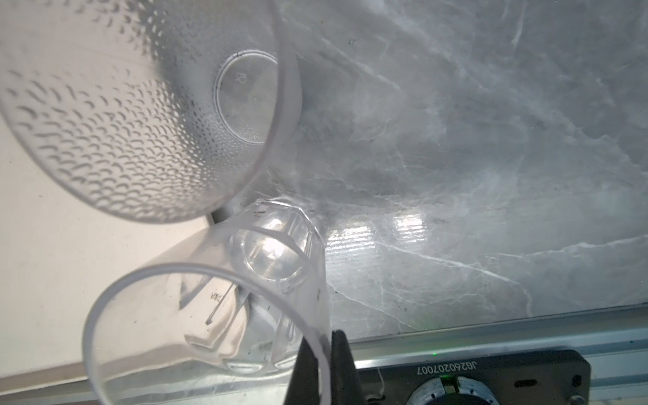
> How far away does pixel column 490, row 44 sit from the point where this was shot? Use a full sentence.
The depth of pixel column 490, row 44 is 13.9 centimeters.
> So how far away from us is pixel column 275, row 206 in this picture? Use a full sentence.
Pixel column 275, row 206 lies at roughly 17.3 centimeters from the camera.
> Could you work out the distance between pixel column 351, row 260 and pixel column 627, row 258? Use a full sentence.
The 3D distance between pixel column 351, row 260 and pixel column 627, row 258 comes to 18.1 centimeters.
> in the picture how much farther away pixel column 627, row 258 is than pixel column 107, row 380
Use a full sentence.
The extra depth of pixel column 627, row 258 over pixel column 107, row 380 is 7.0 centimeters.
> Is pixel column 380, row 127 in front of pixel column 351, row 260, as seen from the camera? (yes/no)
Yes
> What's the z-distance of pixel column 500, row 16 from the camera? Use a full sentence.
From the lens, pixel column 500, row 16 is about 13.5 centimeters away.
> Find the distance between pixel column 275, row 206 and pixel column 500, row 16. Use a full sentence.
The distance of pixel column 275, row 206 from pixel column 500, row 16 is about 16.6 centimeters.
